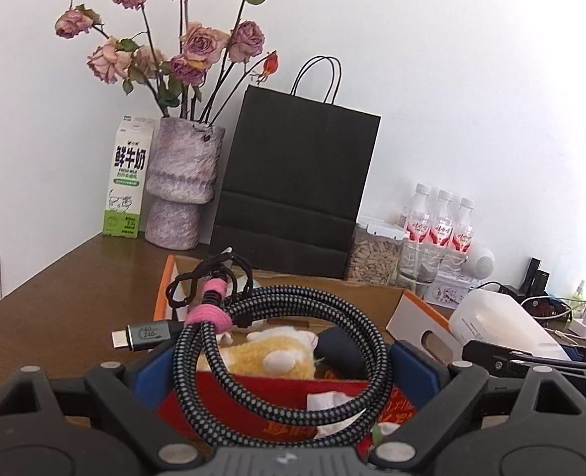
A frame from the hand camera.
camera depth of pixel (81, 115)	699 mm
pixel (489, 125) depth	780 mm
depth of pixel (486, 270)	787 mm
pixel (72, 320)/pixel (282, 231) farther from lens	pixel (282, 231)
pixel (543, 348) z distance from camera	194 mm
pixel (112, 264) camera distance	536 mm
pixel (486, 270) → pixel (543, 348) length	661 mm
